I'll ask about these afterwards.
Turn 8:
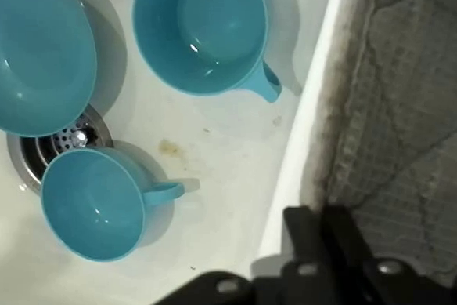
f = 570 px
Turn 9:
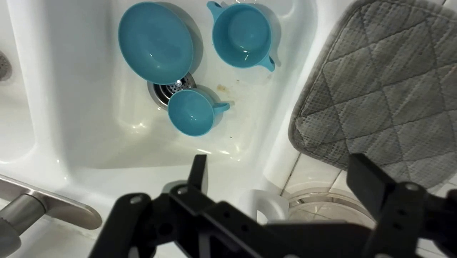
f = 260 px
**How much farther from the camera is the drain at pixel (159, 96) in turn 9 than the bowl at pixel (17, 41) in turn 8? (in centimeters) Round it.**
9 centimetres

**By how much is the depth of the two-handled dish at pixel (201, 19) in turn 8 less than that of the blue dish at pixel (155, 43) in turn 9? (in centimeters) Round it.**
7 centimetres

